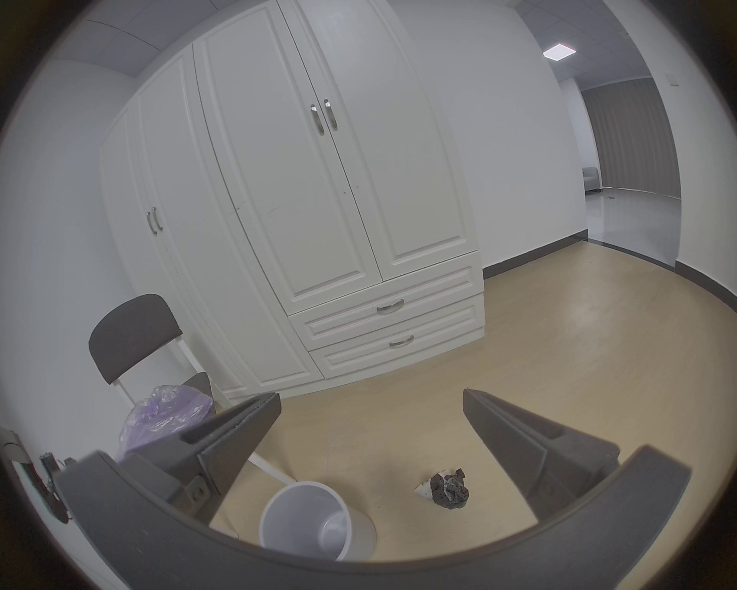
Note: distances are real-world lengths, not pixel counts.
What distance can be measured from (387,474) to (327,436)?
298mm

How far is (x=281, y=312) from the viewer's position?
2.456ft

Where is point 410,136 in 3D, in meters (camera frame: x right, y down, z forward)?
(0.135, -0.519, 0.539)

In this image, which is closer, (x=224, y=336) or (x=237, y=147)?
(x=237, y=147)

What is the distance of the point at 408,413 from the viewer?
27.08 inches

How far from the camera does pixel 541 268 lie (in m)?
1.20

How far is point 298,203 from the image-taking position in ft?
1.97

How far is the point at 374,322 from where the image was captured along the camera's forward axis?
786 millimetres

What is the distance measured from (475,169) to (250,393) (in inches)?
74.58

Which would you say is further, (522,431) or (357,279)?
(357,279)

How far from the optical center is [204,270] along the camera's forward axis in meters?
0.65

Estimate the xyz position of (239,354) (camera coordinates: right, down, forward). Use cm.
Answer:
(-60.8, 27.5, 81.6)

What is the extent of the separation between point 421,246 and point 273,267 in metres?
0.54

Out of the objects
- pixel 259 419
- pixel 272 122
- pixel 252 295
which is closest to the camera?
pixel 259 419

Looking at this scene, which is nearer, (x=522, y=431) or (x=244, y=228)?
(x=522, y=431)

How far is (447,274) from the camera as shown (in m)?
0.73

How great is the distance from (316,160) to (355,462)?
3.337 ft

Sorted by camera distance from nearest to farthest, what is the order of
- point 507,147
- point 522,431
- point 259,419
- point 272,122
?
point 522,431 < point 259,419 < point 272,122 < point 507,147

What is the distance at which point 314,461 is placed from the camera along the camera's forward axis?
602 mm

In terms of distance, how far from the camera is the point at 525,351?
0.71 metres

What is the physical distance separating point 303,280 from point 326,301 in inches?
4.47

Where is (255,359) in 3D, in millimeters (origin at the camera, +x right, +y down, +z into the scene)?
(-528, 297, 831)

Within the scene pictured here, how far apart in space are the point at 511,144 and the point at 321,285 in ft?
5.08
